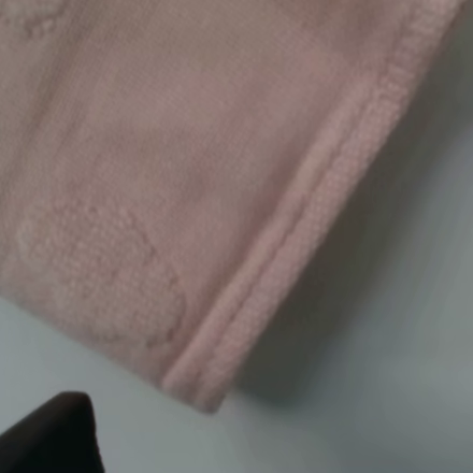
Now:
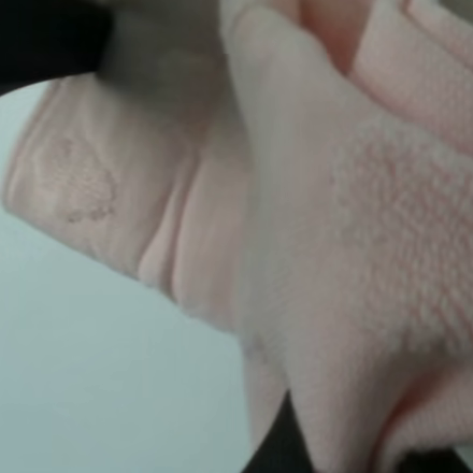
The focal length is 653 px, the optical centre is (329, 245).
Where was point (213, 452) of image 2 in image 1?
out of view
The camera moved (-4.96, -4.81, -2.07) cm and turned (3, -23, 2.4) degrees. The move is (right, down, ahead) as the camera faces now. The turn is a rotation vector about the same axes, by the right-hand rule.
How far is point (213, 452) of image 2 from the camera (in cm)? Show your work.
Match in image 1: out of view, so can't triangulate
Estimated depth: about 22.8 cm
